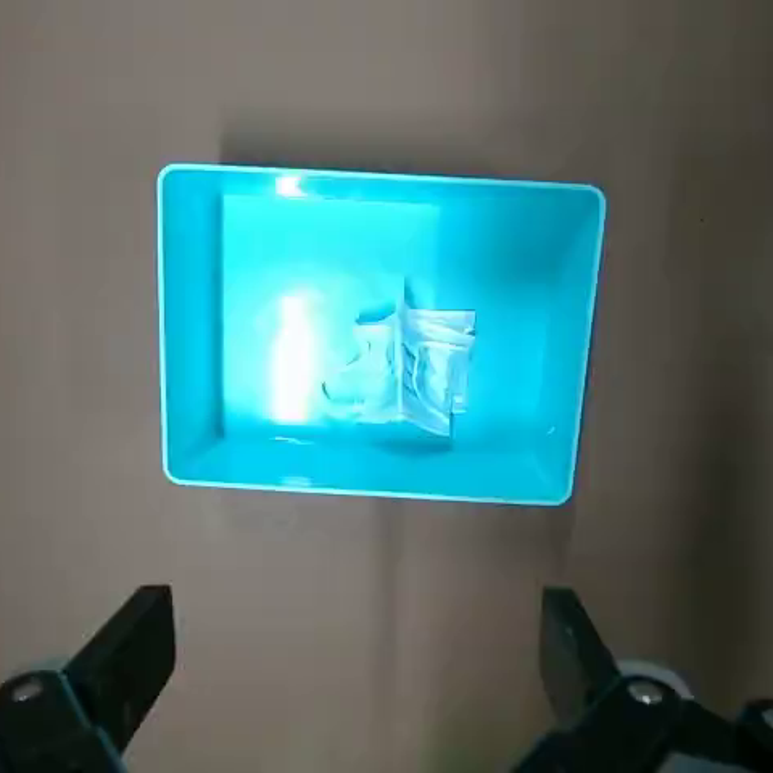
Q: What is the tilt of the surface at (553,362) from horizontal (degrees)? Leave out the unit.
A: 85
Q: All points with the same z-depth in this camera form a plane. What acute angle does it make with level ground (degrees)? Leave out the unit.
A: 11
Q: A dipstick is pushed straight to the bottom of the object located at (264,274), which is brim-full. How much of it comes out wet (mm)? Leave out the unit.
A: 97
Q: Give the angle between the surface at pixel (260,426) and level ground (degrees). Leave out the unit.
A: 1
